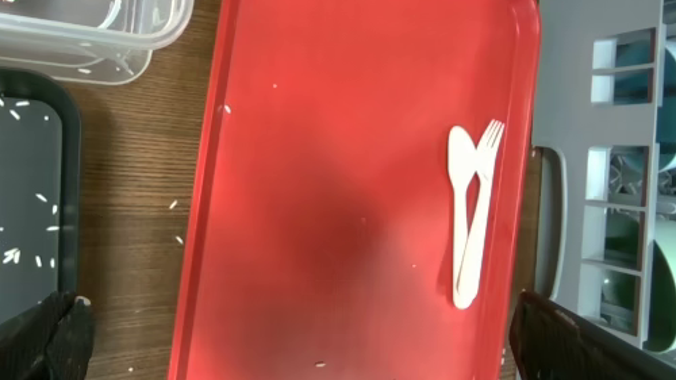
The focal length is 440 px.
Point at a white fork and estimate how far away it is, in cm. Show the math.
Location: (488, 144)
Endpoints: (463, 307), (493, 121)
Apparent size = sqrt((493 - 463)^2 + (307 - 121)^2) = 188 px
Actual size: about 16.6 cm
Depth = focal length * actual size / apparent size = 440 * 16.6 / 188 = 38.9 cm
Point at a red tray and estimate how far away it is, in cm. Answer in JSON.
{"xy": [377, 49], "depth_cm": 33.8}
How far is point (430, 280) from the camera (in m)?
0.370
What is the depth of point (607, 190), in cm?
37.7
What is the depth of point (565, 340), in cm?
7.5
